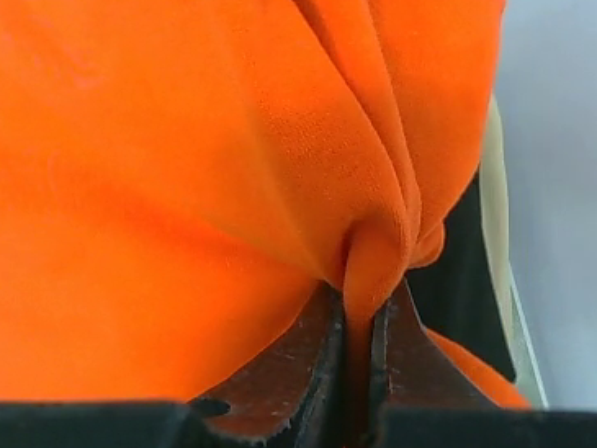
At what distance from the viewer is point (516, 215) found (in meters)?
0.455

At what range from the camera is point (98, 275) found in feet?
0.546

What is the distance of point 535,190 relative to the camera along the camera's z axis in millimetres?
432

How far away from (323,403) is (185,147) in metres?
0.083

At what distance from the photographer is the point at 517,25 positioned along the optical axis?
41.0 cm

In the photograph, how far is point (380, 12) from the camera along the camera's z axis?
0.144 metres

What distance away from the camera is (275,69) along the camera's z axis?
0.128m

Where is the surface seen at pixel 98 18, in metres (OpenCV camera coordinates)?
(-0.044, -0.046, 0.150)

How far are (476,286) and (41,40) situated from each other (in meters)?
0.231

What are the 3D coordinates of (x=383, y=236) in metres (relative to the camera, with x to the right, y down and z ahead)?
(0.017, 0.002, 0.127)

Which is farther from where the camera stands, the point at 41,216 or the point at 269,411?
the point at 41,216

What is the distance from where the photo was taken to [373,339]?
10.1cm

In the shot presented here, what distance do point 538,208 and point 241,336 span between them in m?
0.340

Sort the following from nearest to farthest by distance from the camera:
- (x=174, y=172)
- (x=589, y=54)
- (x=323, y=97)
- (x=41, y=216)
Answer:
(x=323, y=97), (x=174, y=172), (x=41, y=216), (x=589, y=54)

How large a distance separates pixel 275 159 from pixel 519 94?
13.47 inches

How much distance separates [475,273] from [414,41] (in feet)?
0.647

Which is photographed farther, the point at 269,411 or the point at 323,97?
the point at 323,97

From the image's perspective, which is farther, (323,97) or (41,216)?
(41,216)

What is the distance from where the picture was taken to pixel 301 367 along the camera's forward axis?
0.295ft

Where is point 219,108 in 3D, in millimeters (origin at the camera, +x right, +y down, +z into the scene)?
(-16, -24, 136)

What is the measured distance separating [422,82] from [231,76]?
0.043m

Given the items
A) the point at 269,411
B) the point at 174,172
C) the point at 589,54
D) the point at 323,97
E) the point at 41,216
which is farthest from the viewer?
the point at 589,54

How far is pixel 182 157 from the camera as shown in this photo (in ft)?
0.480
